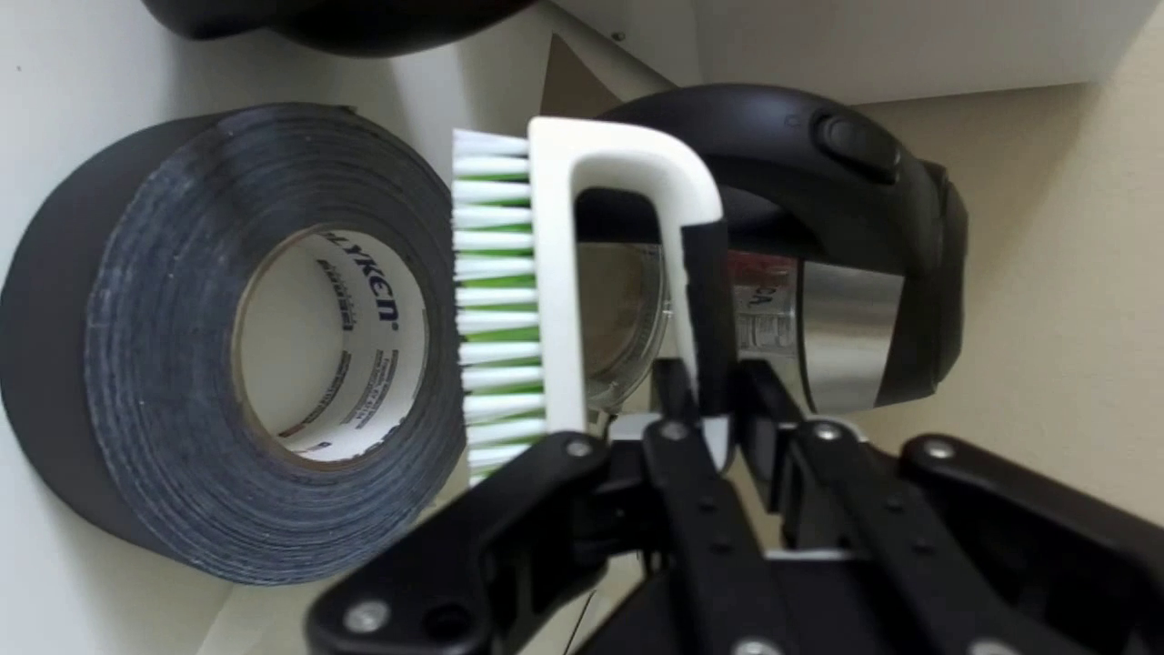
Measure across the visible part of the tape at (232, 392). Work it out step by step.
True size: about 13.2 cm
Edge pixels: (214, 115), (242, 581)
Apparent size = sqrt((242 - 214)^2 + (581 - 115)^2) = 467 px
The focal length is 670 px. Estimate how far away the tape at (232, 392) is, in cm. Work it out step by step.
Distance from the camera = focal length * true size / apparent size = 670 * 13.2 / 467 = 18.9 cm
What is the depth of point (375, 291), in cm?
25.7
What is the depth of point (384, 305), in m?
0.259
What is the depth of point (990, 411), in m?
0.613
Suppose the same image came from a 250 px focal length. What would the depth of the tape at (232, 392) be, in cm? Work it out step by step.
Distance from the camera = focal length * true size / apparent size = 250 * 13.2 / 467 = 7.1 cm
